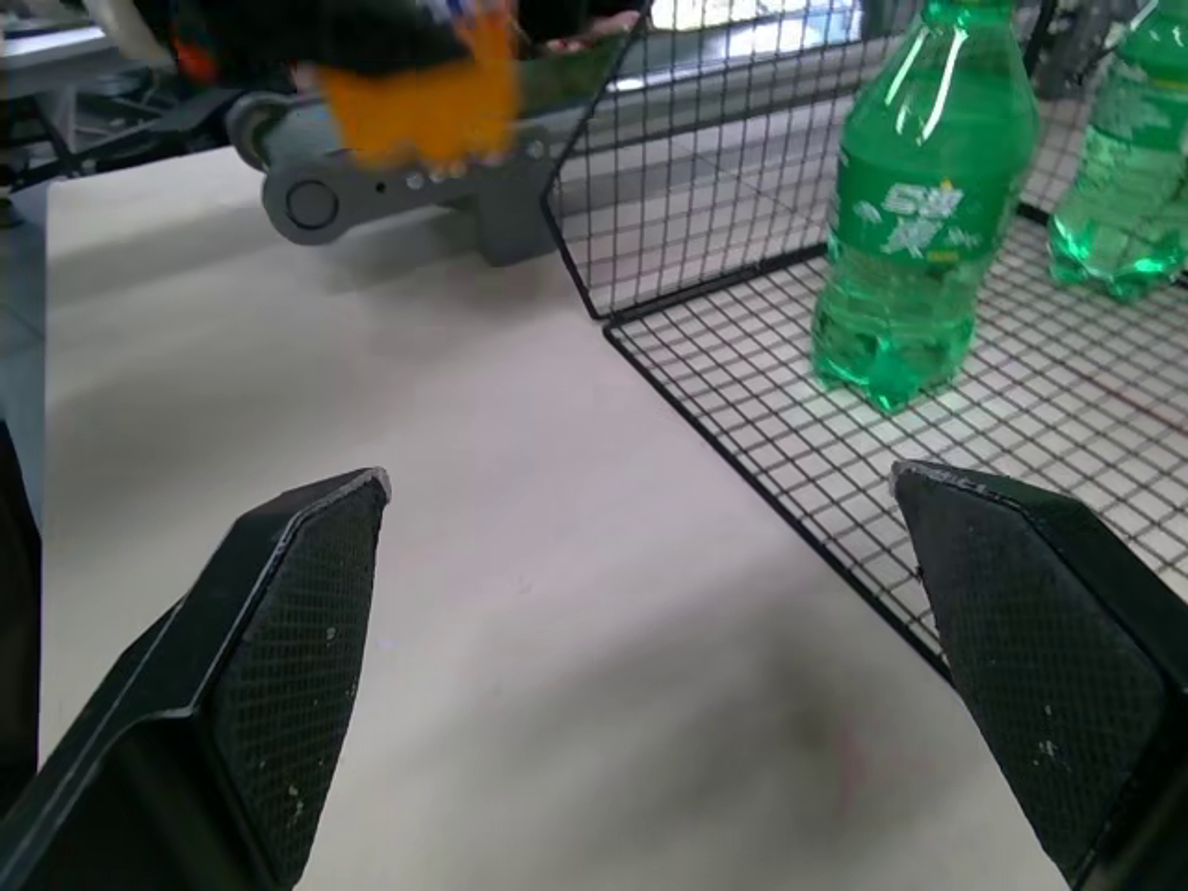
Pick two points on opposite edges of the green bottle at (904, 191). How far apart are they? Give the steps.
Physical span ≈ 5.9 cm
Edge pixels: (837, 170), (1007, 225)
Span in pixels = √((1007 − 837)² + (225 − 170)²) = 179 px
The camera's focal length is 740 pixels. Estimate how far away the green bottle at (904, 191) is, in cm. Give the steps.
Depth = focal length × physical span ÷ span in pixels = 740 × 5.9 ÷ 179 = 24.4 cm
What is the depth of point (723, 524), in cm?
25.0
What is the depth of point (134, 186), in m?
0.515
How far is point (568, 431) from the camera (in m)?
0.289
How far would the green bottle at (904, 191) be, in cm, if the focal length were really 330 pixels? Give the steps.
Depth = focal length × physical span ÷ span in pixels = 330 × 5.9 ÷ 179 = 10.9 cm
